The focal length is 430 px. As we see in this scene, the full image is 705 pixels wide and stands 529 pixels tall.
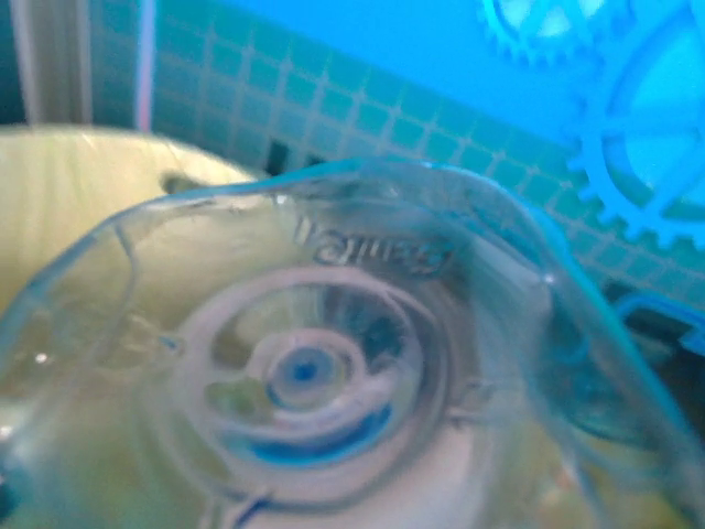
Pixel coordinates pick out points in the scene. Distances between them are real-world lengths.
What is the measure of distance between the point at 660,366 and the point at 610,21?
1.401ft

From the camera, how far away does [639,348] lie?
53.5 cm

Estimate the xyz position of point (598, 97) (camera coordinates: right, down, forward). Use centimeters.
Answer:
(22.2, -15.0, 38.2)

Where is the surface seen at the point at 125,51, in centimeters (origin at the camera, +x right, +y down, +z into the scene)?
(-22.4, -21.0, 41.9)

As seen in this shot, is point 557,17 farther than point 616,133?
No

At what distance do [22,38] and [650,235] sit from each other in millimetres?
639

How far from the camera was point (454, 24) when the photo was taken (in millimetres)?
367

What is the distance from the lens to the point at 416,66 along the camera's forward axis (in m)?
0.391

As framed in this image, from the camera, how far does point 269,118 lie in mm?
439

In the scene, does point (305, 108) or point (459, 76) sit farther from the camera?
point (305, 108)

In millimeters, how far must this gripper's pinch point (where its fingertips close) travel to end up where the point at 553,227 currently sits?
431

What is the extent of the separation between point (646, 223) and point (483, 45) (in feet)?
0.825

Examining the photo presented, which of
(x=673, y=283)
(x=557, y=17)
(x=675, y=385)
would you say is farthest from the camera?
(x=675, y=385)

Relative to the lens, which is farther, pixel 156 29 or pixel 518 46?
pixel 156 29

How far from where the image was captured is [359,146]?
44.2 centimetres

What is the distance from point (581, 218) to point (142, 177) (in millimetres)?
436

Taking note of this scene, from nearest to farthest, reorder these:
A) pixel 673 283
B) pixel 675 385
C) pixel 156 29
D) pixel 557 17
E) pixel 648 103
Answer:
pixel 557 17
pixel 648 103
pixel 156 29
pixel 673 283
pixel 675 385

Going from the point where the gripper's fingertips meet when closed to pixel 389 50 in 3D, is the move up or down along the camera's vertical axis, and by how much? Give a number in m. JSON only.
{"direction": "up", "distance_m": 0.228}

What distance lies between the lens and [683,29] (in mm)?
345

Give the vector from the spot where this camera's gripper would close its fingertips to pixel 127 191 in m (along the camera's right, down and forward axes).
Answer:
(-0.204, -0.100, 0.291)

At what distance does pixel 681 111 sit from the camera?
379mm

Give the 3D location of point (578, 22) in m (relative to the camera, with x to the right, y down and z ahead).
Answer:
(0.188, -0.201, 0.353)

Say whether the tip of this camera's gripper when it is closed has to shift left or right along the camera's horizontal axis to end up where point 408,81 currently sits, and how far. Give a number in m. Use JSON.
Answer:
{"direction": "right", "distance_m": 0.051}

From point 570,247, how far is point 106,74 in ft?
1.717

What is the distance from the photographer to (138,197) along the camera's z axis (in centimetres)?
39.1

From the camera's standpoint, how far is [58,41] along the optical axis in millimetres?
400

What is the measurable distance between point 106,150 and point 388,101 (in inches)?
10.02
